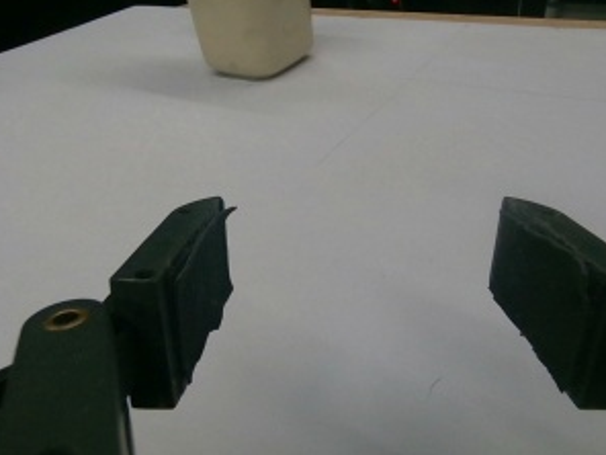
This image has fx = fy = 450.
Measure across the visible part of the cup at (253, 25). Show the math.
Actual size: about 9.4 cm
Edge pixels: (195, 25), (310, 25)
Size in the image = 310 - 195 = 115 px
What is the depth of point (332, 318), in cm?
16.7
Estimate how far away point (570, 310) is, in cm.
7.6
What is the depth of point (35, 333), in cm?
6.6
